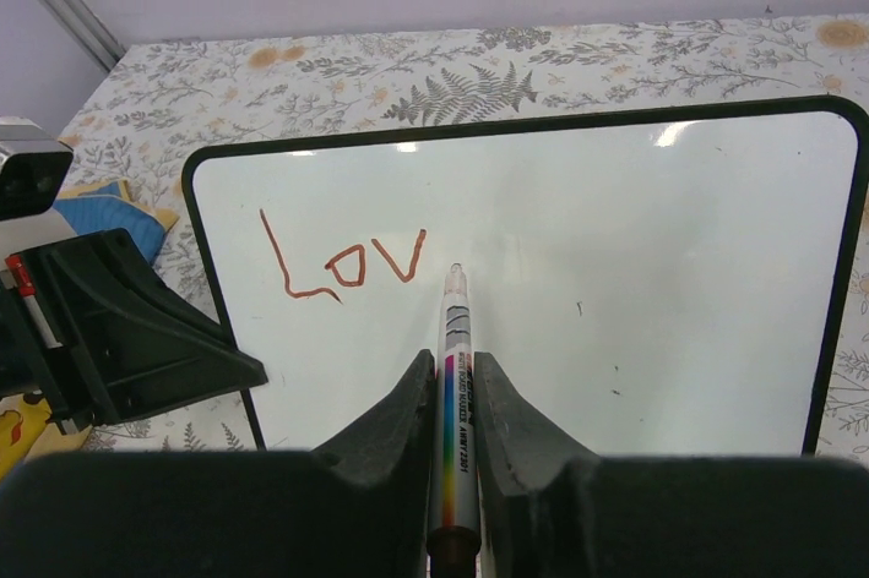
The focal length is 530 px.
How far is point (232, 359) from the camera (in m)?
0.29
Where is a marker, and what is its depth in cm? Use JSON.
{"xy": [452, 538], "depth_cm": 8.9}
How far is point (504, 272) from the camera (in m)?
0.25
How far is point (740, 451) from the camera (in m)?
0.26
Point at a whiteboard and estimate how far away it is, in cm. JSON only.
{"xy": [644, 233], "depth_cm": 22.8}
